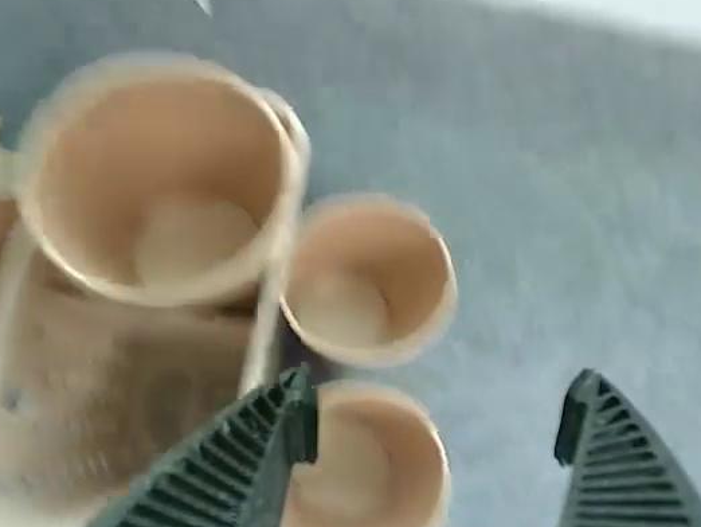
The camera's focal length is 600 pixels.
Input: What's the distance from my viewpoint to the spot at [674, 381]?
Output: 34.6 centimeters or so.
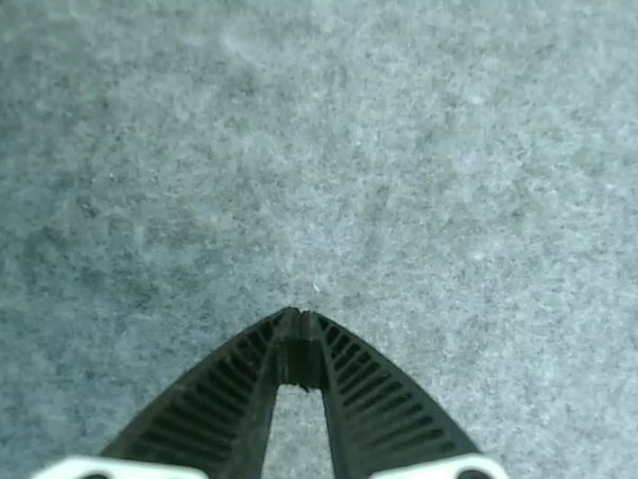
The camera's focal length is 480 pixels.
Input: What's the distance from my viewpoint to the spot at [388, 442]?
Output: 8.1 centimeters or so.
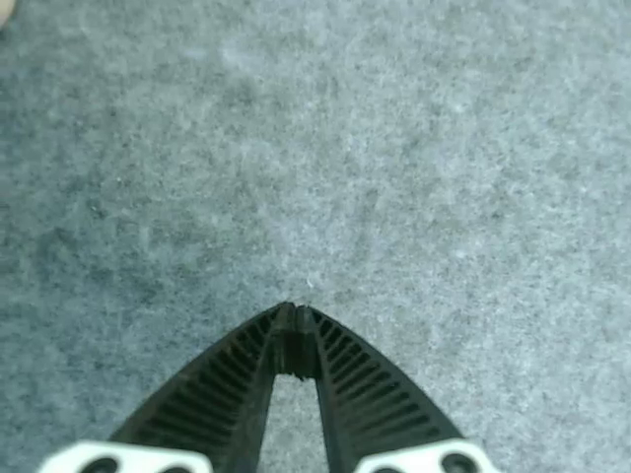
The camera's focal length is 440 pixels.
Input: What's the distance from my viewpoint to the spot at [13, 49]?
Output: 13.2 centimeters or so.
